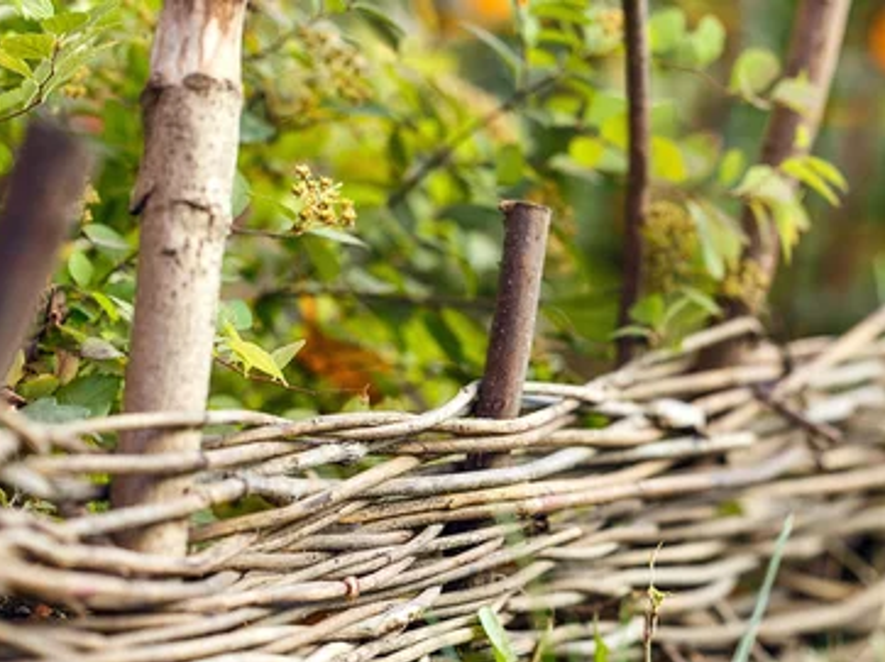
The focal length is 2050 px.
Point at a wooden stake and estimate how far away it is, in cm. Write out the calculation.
Pixel: (514, 311)
Endpoints: (497, 418), (531, 203)
Apparent size = √((531 − 497)² + (418 − 203)²) = 218 px
Actual size ≈ 10.5 cm
Distance = focal length × actual size / apparent size = 2050 × 10.5 / 218 = 98.7 cm
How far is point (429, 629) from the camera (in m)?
0.967
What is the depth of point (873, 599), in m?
1.296
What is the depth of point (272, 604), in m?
0.900
